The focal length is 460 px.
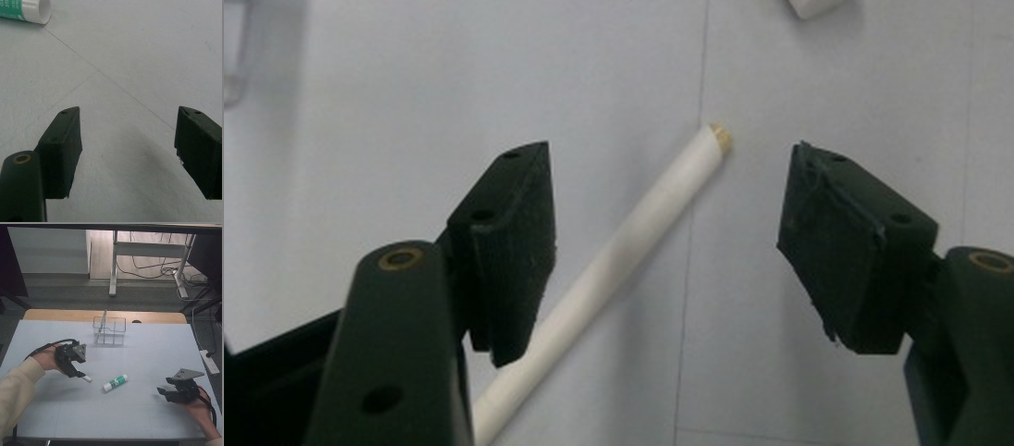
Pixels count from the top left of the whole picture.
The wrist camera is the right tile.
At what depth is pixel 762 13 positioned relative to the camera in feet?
0.532

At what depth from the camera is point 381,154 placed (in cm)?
17.5

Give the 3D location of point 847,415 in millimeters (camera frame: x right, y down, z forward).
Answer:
(78, 65, 152)

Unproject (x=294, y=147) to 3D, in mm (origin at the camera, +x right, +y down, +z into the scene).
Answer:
(-122, -29, 179)

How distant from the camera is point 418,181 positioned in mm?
173

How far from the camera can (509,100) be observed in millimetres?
170

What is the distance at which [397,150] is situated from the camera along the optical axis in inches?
6.85

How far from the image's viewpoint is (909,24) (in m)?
0.156

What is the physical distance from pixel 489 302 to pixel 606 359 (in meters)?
0.088

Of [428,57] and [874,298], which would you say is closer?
[874,298]

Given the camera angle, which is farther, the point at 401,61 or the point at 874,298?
the point at 401,61

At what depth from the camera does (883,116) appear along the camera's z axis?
6.14 inches

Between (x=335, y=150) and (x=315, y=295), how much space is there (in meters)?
0.055

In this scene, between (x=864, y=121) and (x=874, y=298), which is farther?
(x=864, y=121)

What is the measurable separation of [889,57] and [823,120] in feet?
0.103

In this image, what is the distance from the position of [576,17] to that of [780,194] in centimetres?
9.7

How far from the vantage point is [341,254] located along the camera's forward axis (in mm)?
175

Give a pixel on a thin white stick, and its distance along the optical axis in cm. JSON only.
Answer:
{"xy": [635, 224], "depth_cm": 15.4}
